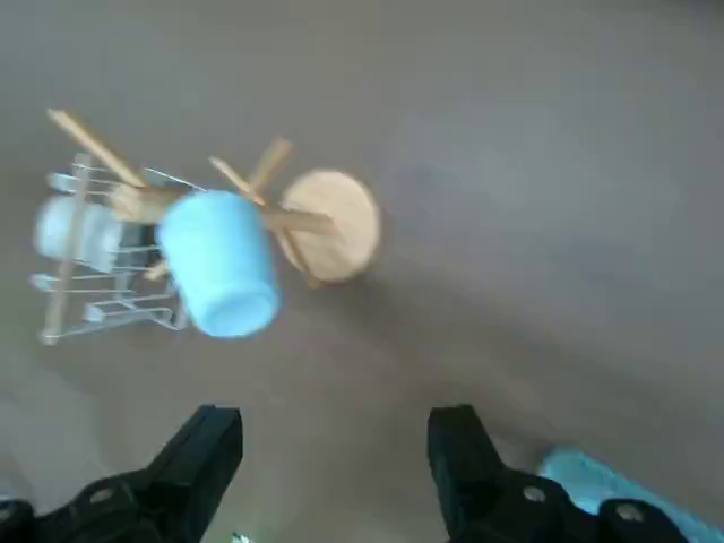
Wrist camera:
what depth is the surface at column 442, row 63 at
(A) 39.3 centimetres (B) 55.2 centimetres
B
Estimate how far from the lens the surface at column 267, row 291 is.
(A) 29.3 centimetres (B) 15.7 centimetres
A
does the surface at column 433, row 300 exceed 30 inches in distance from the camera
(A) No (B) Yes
A
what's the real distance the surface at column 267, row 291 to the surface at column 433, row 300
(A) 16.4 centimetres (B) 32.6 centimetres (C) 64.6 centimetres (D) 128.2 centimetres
B
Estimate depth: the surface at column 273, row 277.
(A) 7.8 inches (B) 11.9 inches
B
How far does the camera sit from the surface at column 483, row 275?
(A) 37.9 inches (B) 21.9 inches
B
